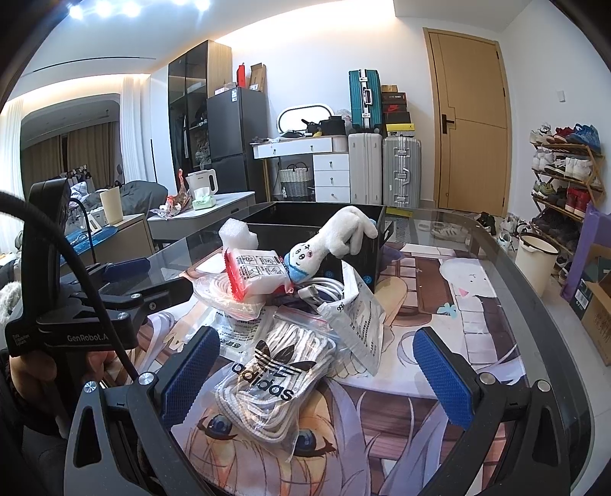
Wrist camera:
Operator: Depth of the blue collar seen at (295, 271) from the viewer (cm)? Just the number.
Robot: 21.5
Operator: From the camera's viewpoint, is the printed anime desk mat seen at (477, 332) closer in than the spot at pixel (188, 111)? (yes/no)
Robot: Yes.
Operator: Depth to the spot at pixel (393, 178), please. (in cm) Just the number.
Robot: 188.1
Operator: Please determine whether the spot at pixel (216, 327) is closer to the camera than the spot at pixel (281, 387). (yes/no)
Robot: No.
